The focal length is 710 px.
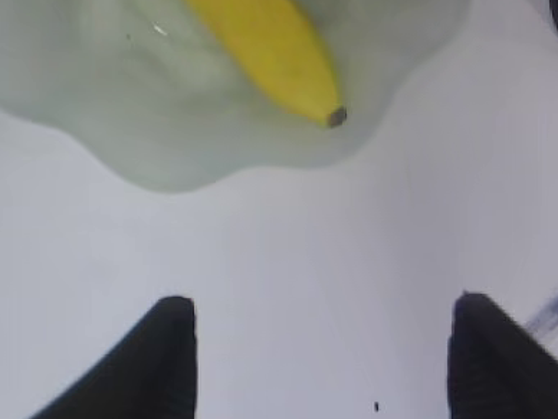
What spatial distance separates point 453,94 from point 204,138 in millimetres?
120

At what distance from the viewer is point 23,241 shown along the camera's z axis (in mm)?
328

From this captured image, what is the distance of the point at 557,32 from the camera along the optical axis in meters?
0.332

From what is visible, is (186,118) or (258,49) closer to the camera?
(258,49)

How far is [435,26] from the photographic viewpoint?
32.9cm

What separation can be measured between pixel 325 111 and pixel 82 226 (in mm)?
128

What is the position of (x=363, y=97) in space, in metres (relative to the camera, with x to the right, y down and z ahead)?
(0.040, -0.053, 0.329)

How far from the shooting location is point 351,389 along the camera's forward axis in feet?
1.114

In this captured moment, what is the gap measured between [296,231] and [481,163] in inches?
3.70

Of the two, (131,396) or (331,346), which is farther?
(331,346)

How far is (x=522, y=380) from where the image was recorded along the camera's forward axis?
8.9cm

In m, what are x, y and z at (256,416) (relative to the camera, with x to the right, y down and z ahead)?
(-0.010, 0.096, 0.339)

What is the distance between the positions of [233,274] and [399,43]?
0.133m

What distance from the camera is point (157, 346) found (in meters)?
0.100

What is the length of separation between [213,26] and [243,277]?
116mm

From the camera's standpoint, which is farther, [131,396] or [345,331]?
[345,331]

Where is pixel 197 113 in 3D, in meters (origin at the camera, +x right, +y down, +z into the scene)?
(-0.038, -0.045, 0.326)

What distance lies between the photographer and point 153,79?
32.4 cm

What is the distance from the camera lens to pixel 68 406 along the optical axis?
87 millimetres

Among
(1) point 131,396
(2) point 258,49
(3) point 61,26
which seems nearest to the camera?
(1) point 131,396

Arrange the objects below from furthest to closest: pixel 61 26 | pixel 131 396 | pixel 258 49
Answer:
pixel 61 26
pixel 258 49
pixel 131 396

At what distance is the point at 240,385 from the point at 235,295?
0.041m

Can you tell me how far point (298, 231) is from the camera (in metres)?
0.333
